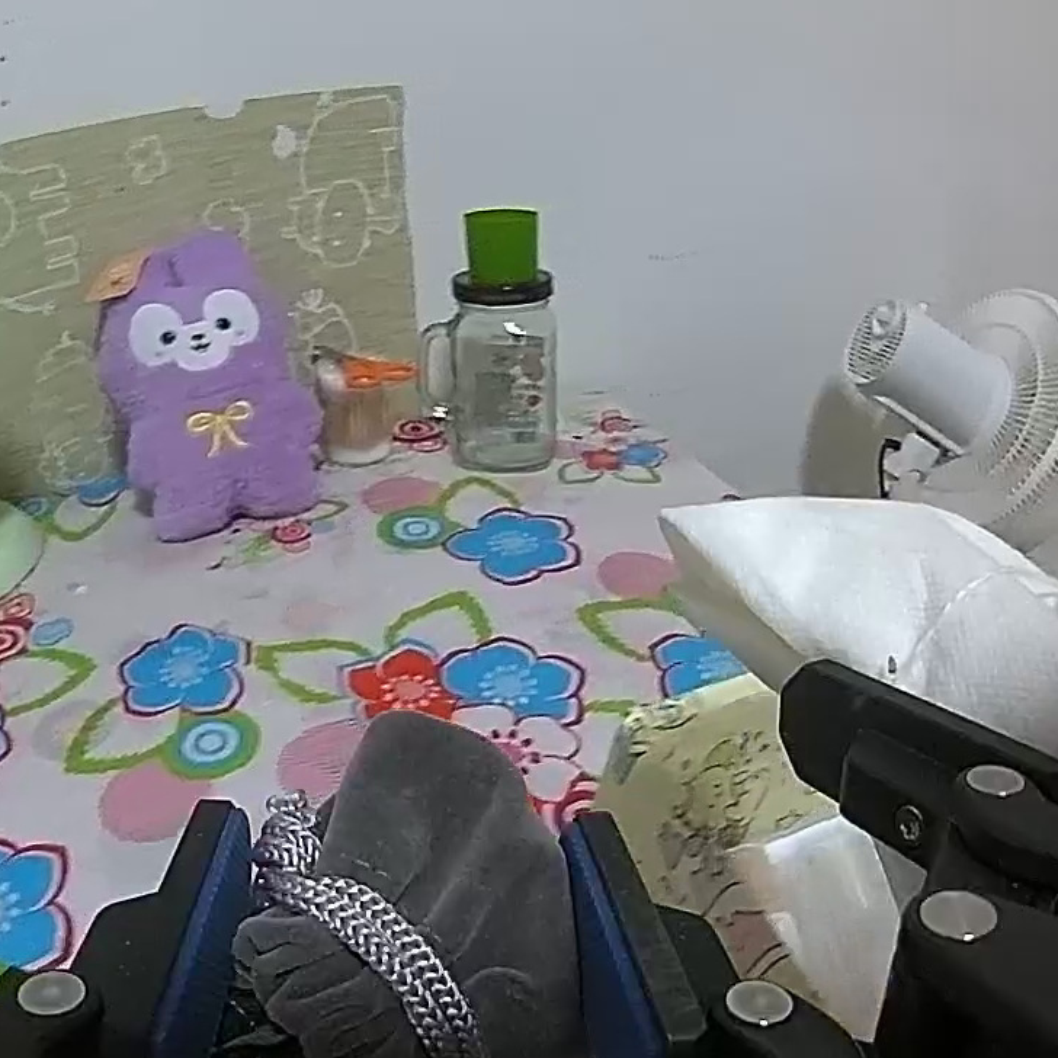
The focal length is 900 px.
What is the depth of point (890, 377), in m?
0.70
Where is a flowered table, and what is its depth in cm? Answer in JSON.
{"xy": [39, 744], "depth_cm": 43.1}
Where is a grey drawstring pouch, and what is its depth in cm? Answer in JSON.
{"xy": [432, 933], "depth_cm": 10.3}
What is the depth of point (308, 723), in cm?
43.3
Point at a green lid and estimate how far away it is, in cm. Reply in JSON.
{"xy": [502, 247], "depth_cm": 57.4}
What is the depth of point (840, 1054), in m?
0.07
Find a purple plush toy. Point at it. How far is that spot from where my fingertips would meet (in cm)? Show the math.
Where the fingertips would meet: at (395, 829), depth: about 13.1 cm
Purple plush toy: at (214, 396), depth: about 57.9 cm
Forward = object depth - fingertip depth = 57.9 - 13.1 = 44.8 cm
Right of the fingertips: about -12.1 cm
Down from the fingertips: about -16.8 cm
Total distance = sqrt(forward^2 + right^2 + down^2) = sqrt(44.8^2 + (-12.1)^2 + (-16.8)^2) = 49.4 cm
